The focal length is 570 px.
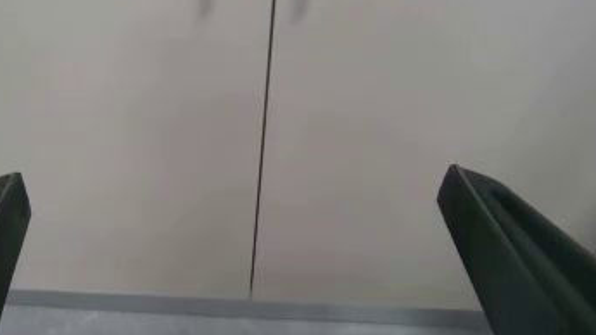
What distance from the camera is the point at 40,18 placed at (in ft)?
1.537

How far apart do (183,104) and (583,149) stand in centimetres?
40.1

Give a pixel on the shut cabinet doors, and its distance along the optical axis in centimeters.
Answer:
(161, 102), 53.6 centimeters

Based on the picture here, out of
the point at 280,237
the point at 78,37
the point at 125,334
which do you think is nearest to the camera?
the point at 78,37

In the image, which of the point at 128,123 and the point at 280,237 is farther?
the point at 280,237

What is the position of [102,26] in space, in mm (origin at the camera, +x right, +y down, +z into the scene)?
(-172, -125, 480)

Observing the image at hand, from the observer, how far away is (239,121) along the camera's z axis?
22.05 inches

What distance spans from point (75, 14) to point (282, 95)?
202 mm

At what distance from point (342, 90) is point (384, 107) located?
4.6 centimetres

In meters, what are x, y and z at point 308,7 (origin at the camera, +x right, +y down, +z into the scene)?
(0.005, -0.134, 0.491)

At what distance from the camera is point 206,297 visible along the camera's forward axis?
745 millimetres

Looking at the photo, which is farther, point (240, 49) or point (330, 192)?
point (330, 192)

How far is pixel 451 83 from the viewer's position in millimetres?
554

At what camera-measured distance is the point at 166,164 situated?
23.14 inches

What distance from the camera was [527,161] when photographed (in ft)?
2.048

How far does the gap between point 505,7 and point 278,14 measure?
0.610ft

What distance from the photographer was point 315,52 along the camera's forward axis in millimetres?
519

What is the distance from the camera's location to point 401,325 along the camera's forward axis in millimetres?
877
